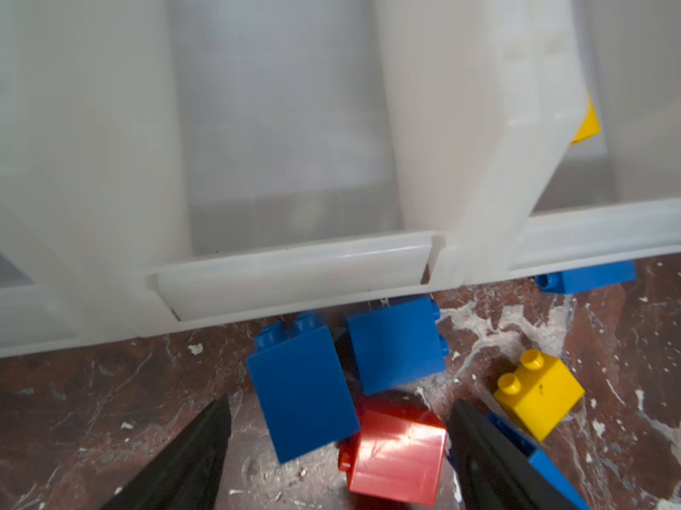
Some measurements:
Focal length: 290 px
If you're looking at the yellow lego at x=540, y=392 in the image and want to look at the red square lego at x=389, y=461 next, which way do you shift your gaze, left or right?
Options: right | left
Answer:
left
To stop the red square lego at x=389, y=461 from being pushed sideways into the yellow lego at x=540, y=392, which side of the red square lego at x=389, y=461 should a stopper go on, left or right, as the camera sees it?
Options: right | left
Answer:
right
